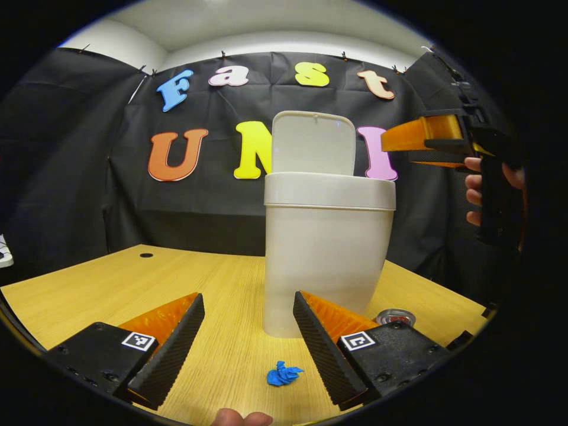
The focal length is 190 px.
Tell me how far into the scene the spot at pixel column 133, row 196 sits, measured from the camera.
That's 70.1 centimetres.
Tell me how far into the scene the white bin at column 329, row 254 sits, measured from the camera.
That's 23.0 centimetres.
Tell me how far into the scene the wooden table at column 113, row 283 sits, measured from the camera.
That's 30.4 centimetres.
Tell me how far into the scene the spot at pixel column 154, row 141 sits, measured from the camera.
That's 74.0 centimetres.
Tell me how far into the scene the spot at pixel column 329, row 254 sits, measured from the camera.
That's 23.0 centimetres.
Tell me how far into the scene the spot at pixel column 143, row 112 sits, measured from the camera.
That's 71.3 centimetres.
